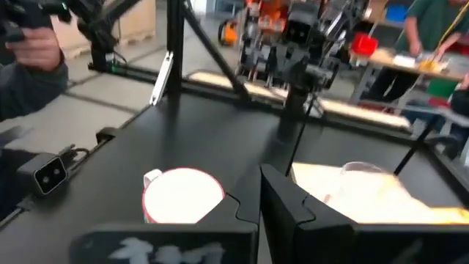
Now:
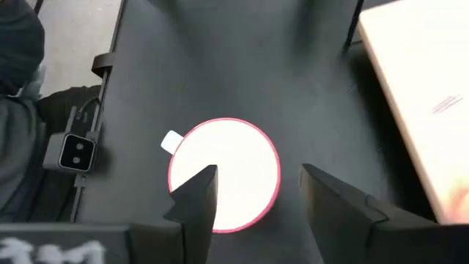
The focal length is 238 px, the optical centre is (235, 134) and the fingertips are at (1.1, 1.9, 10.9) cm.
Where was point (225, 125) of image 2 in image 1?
[189, 172]
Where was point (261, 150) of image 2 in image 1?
[209, 189]
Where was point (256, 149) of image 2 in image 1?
[205, 189]
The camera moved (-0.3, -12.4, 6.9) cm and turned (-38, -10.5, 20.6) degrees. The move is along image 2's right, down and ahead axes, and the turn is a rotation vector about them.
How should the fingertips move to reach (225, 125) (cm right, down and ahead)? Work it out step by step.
Same point in image 1: (189, 172)
Lens distortion: small
Corrected for the turn = (189, 172) rotated by (38, 10.5, -20.6) degrees = (218, 14)
Shift in y = 14 - 125 = -111 px
Pixels from centre = 14 - 134 = -120 px
Depth = (focal length × move down - pixels from centre × move ahead) / shift = (238 × (-12.4) - (-120) × 6.9) / (-111) = (-2951.2 - (-828)) / (-111) = -2123.2 / (-111) = 19.1 cm
Right of the camera = (x - centre x) × depth / focal length = (225 - 235) × 19.1 / 238 = -0.8 cm
Down from the camera = (y - centre y) × depth / focal length = (125 - 134) × 19.1 / 238 = -0.7 cm
Offset = (right, down, depth) - fingertips = (-0.8, -0.7, 19.1) - (1.1, 1.9, 10.9) = (-1.9, -2.6, 8.2) cm
Would closing now pinch that exact spot? no
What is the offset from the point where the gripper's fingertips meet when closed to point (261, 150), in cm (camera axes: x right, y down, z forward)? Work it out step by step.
Same point in image 1: (209, 189)
Lens distortion: small
Corrected for the turn = (209, 189) rotated by (38, 10.5, -20.6) degrees = (245, 24)
Shift in y = 24 - 150 = -126 px
Pixels from centre = 24 - 134 = -110 px
Depth = (focal length × move down - pixels from centre × move ahead) / shift = (238 × (-12.4) - (-110) × 6.9) / (-126) = (-2951.2 - (-759)) / (-126) = -2192.2 / (-126) = 17.4 cm
Right of the camera = (x - centre x) × depth / focal length = (261 - 235) × 17.4 / 238 = 1.9 cm
Down from the camera = (y - centre y) × depth / focal length = (150 - 134) × 17.4 / 238 = 1.2 cm
Offset = (right, down, depth) - fingertips = (1.9, 1.2, 17.4) - (1.1, 1.9, 10.9) = (0.8, -0.7, 6.5) cm
Would closing now pinch that exact spot? no
